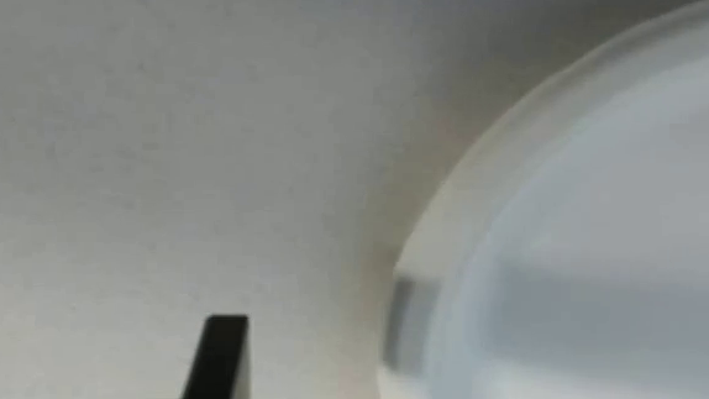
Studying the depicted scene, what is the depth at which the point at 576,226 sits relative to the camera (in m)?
0.192

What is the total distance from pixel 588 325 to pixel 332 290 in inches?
2.30

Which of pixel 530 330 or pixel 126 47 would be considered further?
pixel 530 330

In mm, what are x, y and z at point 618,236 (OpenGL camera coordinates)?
(55, -8, -193)

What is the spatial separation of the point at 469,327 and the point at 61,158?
0.093 meters

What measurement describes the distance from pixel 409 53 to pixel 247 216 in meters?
0.046

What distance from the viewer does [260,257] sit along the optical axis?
188 mm

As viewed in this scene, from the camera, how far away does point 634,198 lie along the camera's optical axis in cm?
19.0

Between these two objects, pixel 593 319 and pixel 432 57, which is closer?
pixel 432 57

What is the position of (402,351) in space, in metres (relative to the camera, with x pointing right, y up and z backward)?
(0.011, -0.034, -0.201)

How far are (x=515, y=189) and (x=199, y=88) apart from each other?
0.066 metres

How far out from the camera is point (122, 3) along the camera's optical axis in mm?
163

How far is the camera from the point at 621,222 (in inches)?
7.56

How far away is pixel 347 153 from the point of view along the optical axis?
7.08 inches

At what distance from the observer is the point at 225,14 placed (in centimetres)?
16.5

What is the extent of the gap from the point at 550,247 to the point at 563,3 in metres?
0.051

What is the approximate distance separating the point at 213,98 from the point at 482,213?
0.059 metres

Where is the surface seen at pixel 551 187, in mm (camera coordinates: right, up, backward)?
(40, 2, -187)

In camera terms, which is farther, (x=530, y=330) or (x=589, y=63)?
(x=530, y=330)

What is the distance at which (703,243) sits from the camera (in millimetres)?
197

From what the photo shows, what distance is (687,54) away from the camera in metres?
0.172
